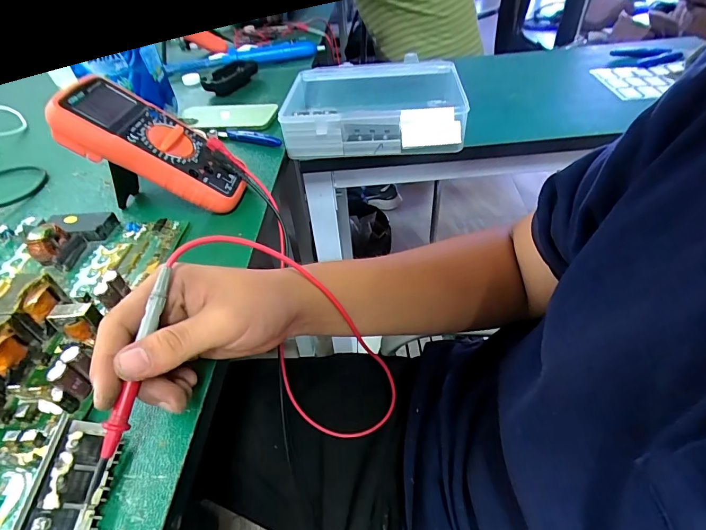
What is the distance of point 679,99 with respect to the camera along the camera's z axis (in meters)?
0.201

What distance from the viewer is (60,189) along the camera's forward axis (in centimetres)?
48.9

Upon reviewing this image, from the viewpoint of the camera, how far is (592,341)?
0.210 metres

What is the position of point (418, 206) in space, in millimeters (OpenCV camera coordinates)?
(266, -238, 1627)

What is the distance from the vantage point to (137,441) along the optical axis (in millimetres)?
241

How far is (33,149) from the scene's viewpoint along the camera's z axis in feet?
1.923

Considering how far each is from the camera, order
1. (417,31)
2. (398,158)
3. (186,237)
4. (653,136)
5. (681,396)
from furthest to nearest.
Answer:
1. (417,31)
2. (398,158)
3. (186,237)
4. (653,136)
5. (681,396)

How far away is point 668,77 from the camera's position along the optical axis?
60.8cm

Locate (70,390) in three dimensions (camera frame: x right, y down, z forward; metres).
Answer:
(-0.177, 0.079, 0.251)

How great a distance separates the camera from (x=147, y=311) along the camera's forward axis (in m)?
0.218

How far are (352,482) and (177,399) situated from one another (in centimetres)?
25.2

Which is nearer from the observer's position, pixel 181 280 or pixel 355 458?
pixel 181 280

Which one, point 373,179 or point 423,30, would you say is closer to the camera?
point 373,179

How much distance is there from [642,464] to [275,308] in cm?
20.2

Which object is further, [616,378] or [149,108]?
[149,108]

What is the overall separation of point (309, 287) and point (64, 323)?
0.552 feet

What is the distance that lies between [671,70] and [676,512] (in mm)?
708

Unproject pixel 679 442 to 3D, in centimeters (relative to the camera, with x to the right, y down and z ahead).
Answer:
(13.6, 7.4, 16.6)

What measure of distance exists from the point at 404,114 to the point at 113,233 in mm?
340

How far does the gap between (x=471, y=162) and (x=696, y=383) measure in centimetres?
39.2

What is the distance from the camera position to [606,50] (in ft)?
2.336

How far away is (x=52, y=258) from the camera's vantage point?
0.358 m

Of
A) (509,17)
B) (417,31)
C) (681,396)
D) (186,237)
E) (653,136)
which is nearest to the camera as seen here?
(681,396)
